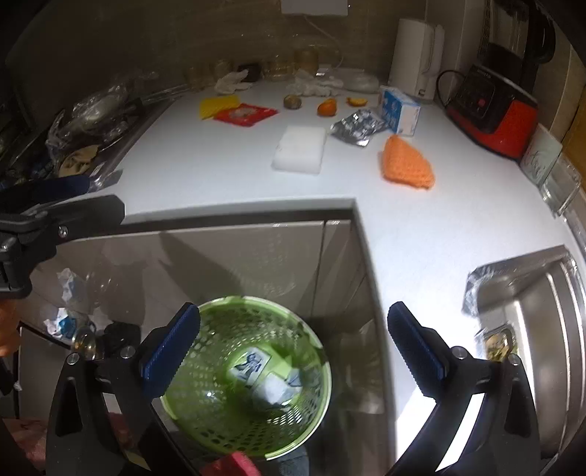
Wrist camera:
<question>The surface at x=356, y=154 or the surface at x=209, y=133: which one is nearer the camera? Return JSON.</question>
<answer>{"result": "surface at x=356, y=154"}</answer>
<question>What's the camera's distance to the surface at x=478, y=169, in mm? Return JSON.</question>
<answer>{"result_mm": 301}</answer>
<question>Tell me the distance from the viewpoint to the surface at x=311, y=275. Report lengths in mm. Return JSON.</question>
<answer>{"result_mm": 429}</answer>
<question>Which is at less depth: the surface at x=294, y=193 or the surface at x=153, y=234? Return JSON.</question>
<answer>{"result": "surface at x=294, y=193"}</answer>
